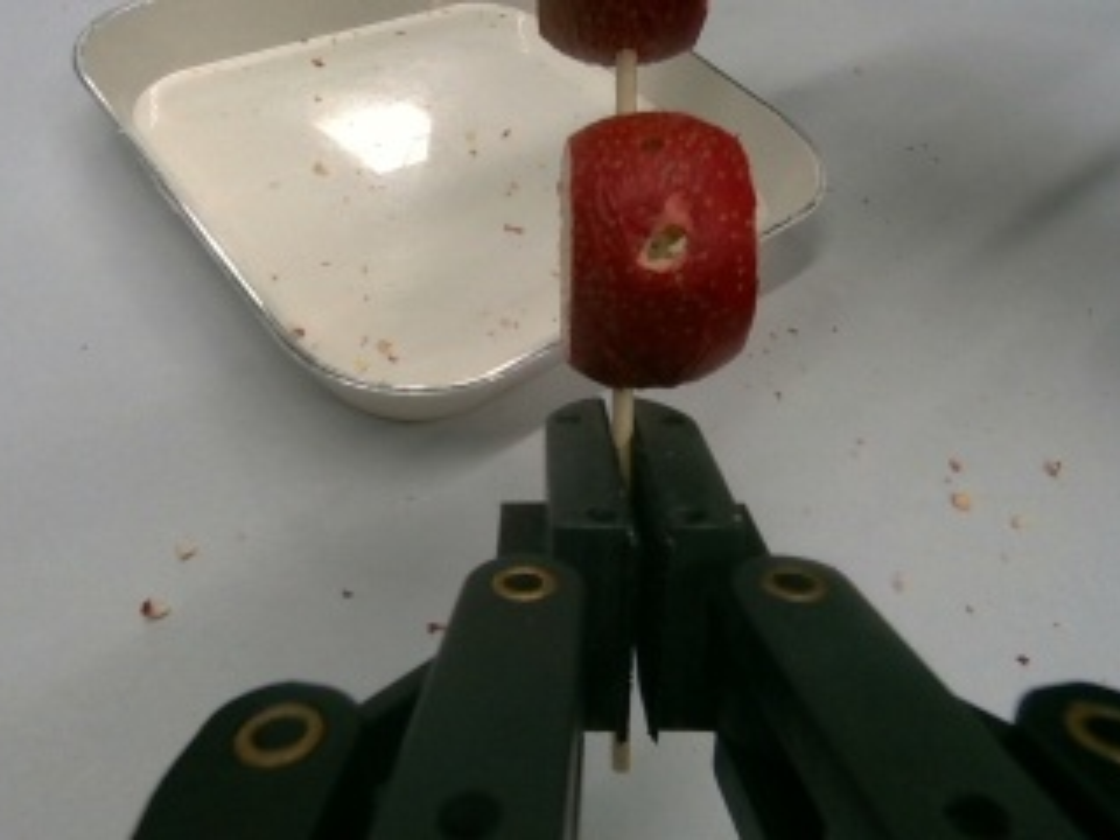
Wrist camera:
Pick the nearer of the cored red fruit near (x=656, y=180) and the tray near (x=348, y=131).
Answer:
cored red fruit
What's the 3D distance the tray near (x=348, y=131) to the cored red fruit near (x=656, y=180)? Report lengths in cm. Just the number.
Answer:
15
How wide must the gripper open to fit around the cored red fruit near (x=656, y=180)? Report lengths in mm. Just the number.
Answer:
19
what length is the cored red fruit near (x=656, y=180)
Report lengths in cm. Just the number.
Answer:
3
